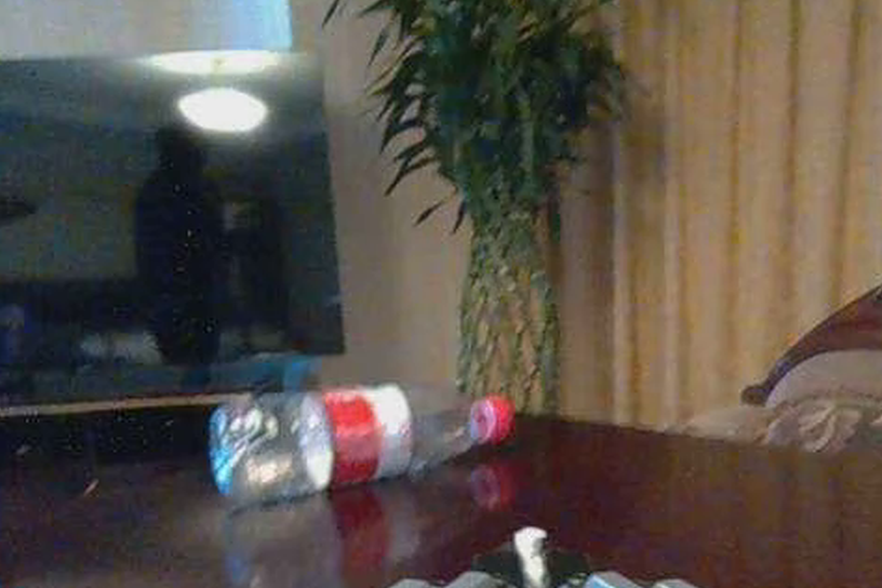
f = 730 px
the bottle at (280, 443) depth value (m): 0.449
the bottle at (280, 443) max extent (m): 0.211
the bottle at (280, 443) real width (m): 0.062
